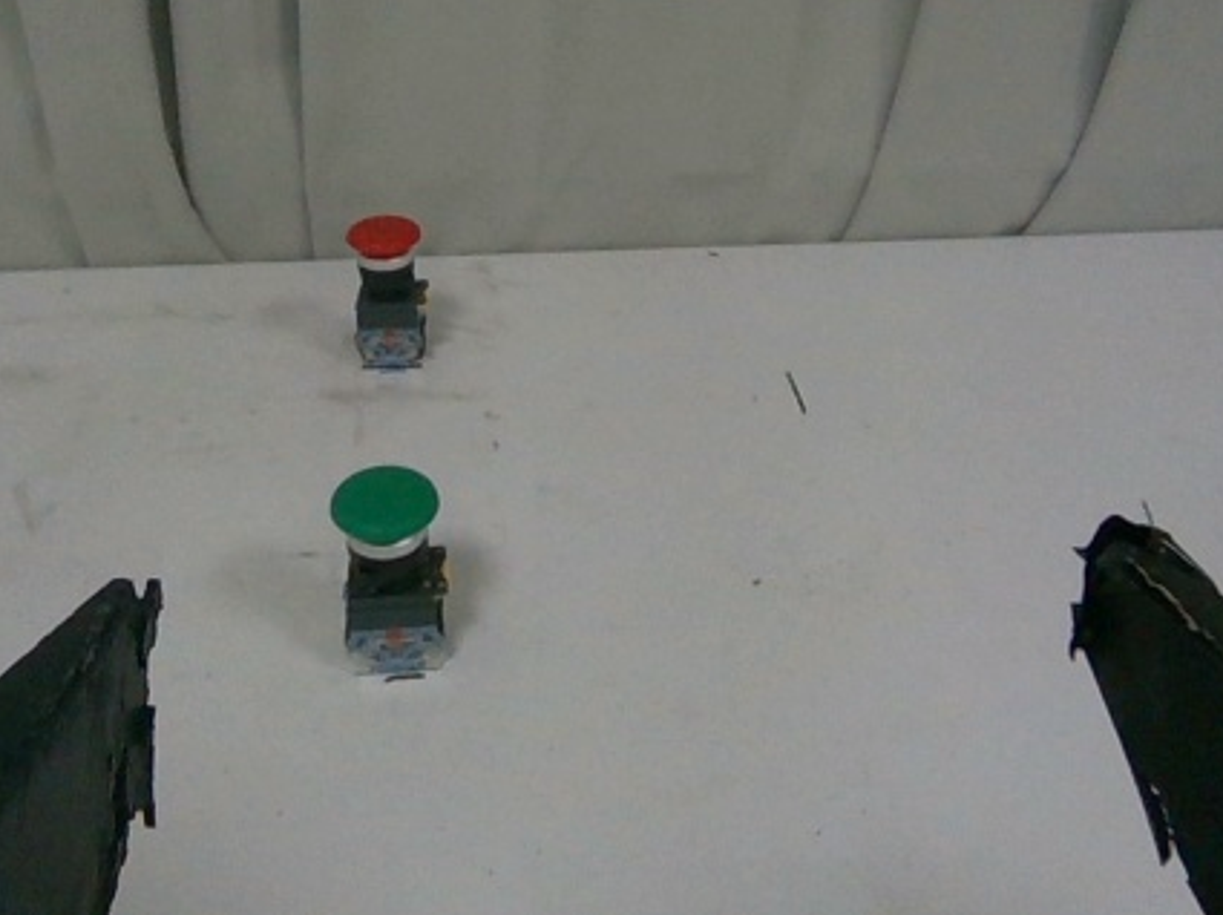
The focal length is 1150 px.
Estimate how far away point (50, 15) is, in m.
0.607
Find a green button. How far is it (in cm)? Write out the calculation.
Position in the image: (384, 507)
Edges: (332, 506), (438, 506)
Apparent size = 438 - 332 = 106 px
Physical size ~ 3.7 cm
Distance = focal length * physical size / apparent size = 1150 * 3.7 / 106 = 40.1 cm
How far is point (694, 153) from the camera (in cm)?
67.8
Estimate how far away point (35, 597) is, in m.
0.474
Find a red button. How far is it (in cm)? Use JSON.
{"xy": [384, 240], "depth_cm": 58.2}
